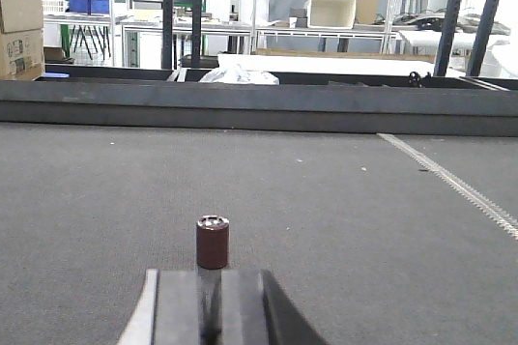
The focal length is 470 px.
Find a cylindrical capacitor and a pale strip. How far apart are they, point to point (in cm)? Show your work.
Cylindrical capacitor: at (211, 242), depth ≈ 43.3 cm
Pale strip: at (450, 182), depth ≈ 67.3 cm
Gap in the image plane ≈ 34.3 cm
Depth gap = 67.3 - 43.3 = 24.0 cm
Total distance = √(gap in the image plane² + depth gap²) = √(34.3² + 24.0²) = 41.9 cm
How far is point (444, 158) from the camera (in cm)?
77.3
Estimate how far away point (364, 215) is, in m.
0.561
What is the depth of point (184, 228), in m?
0.507
